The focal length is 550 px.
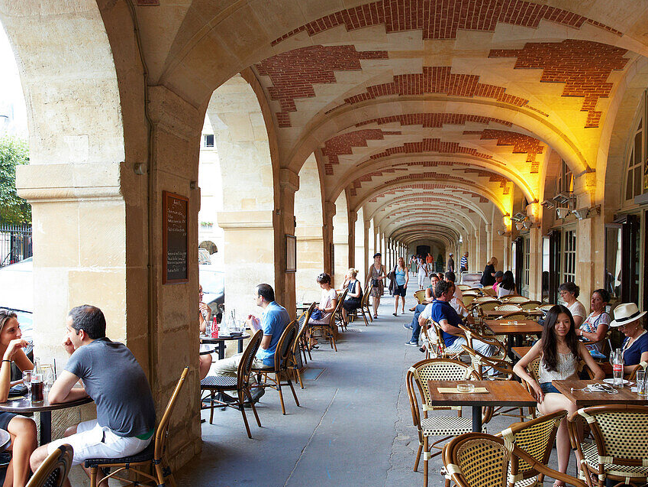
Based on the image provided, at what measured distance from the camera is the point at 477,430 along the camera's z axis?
3.29 metres

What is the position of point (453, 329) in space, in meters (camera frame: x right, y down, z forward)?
(1.41, 0.94, 5.91)

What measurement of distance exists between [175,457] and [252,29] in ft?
10.1

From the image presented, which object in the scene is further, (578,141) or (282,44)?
(578,141)

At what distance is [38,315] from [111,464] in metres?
1.16

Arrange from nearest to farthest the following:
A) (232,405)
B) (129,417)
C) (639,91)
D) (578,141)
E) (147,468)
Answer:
(129,417) < (147,468) < (232,405) < (639,91) < (578,141)

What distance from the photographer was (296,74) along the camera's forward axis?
273 inches

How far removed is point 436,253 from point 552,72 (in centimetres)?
6345

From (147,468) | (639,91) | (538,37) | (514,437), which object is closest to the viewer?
(514,437)

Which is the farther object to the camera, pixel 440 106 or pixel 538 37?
pixel 440 106

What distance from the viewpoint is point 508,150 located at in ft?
37.8

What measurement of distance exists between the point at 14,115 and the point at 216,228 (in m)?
11.2

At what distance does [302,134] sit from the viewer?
7.77 meters

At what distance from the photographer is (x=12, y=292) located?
23.3 ft

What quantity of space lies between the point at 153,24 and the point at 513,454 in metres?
3.28

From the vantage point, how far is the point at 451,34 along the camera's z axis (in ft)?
18.8

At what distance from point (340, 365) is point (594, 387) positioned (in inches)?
177

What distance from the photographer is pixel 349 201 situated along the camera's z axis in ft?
51.3

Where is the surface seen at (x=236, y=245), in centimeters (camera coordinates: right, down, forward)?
(-116, 3, 741)

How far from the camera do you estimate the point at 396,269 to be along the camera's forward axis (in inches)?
620

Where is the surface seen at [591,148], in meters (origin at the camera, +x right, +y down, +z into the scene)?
(3.98, -1.41, 8.03)

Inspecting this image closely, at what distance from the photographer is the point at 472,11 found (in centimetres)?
524
